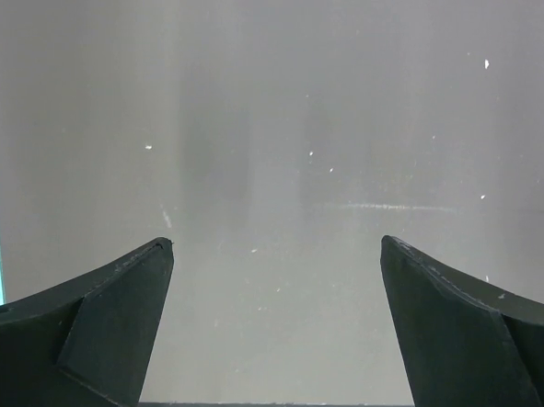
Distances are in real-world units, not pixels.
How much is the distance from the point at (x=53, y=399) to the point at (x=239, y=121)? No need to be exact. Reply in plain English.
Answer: It's about 24 centimeters.
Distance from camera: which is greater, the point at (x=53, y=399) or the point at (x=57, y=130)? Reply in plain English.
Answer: The more distant is the point at (x=57, y=130).
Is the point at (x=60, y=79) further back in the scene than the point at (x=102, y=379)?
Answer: Yes.
